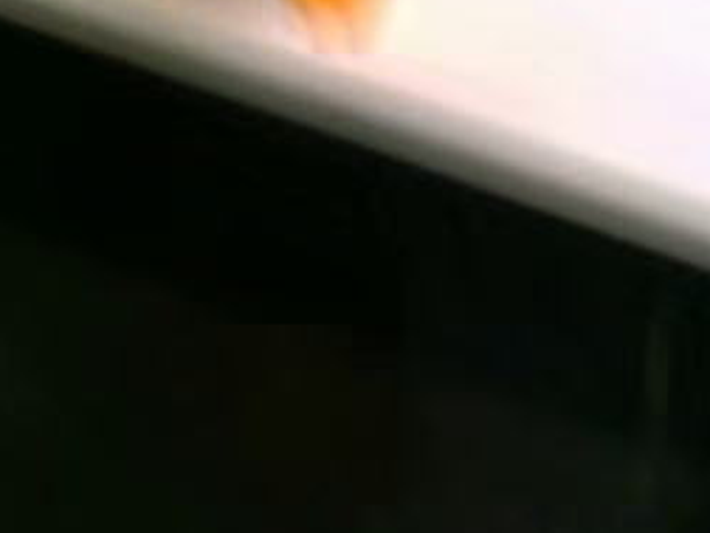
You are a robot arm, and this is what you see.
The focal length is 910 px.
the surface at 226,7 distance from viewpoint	20.6 centimeters.
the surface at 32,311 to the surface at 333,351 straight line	9.0 centimeters.
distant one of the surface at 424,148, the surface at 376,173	The surface at 376,173.
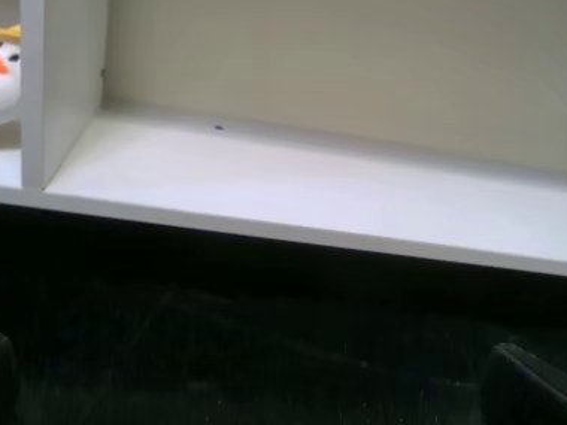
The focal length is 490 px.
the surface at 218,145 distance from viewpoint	40.2 centimeters.
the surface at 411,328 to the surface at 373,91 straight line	22.5 centimeters.
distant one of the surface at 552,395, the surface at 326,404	The surface at 326,404.
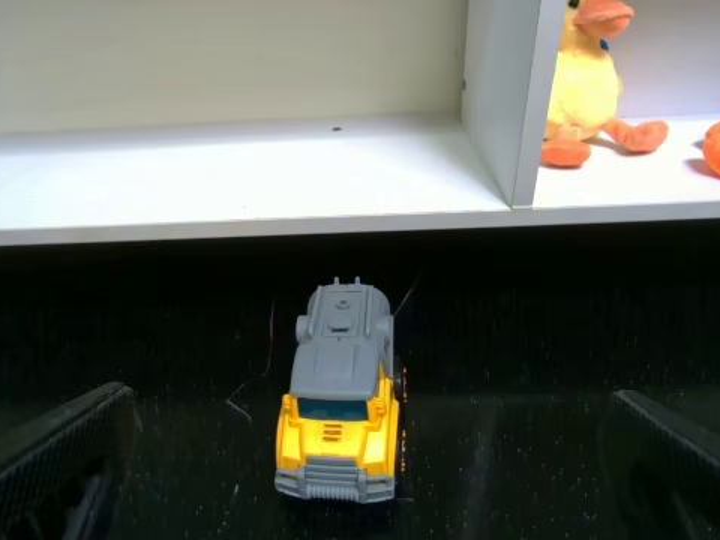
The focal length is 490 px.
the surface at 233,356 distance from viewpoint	33.3 centimeters.
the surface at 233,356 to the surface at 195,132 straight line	23.7 centimeters.
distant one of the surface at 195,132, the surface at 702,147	The surface at 195,132.
